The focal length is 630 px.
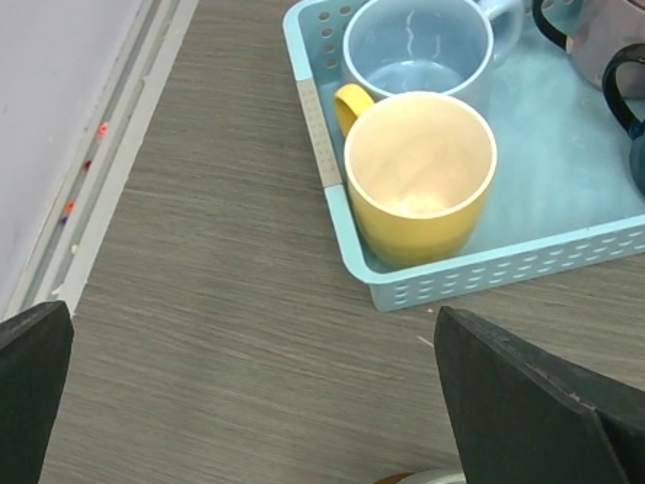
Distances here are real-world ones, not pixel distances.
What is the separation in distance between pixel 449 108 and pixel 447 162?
0.030 meters

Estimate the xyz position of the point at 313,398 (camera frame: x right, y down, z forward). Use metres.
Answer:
(-0.006, 0.099, 0.401)

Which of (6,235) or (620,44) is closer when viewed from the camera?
(620,44)

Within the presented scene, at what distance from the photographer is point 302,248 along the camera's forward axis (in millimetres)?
443

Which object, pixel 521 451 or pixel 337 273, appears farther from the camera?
pixel 337 273

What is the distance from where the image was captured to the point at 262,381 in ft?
1.339

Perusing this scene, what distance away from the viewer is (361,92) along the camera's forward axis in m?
0.377

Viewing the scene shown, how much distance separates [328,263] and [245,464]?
0.142m

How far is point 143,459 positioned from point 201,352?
78 millimetres

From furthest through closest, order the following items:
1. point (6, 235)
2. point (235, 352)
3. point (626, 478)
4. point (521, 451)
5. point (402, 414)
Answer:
point (6, 235)
point (235, 352)
point (402, 414)
point (521, 451)
point (626, 478)

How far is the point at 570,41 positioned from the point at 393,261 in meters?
0.211

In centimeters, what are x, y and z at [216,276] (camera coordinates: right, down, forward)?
(-7.6, 2.4, 44.1)

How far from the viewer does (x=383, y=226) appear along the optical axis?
0.349 m

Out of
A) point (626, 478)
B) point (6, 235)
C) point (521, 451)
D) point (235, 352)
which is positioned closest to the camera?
point (626, 478)

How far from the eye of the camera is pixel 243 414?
0.401m

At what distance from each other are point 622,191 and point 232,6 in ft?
1.121

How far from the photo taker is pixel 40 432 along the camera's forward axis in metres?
0.125

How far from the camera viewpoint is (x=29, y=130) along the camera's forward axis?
0.489m

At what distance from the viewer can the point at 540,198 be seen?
1.433ft

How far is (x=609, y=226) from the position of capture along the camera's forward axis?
34.2 centimetres

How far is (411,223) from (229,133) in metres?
0.208

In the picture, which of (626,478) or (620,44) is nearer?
(626,478)

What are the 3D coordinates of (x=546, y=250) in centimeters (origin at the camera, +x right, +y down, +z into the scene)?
(11.9, 0.4, 34.9)
